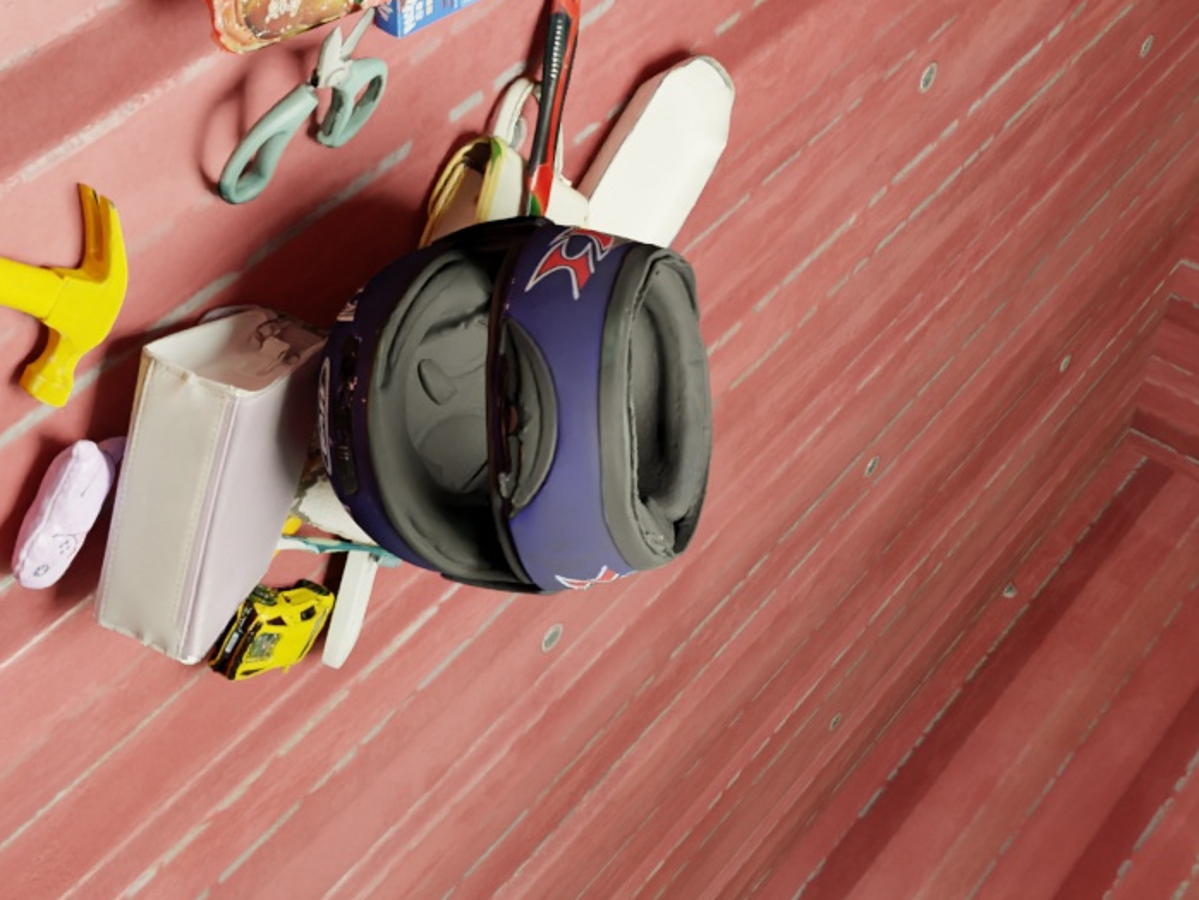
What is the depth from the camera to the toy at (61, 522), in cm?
99.2
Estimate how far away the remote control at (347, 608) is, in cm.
128.9
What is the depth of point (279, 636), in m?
1.199
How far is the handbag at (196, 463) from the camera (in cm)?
103.5
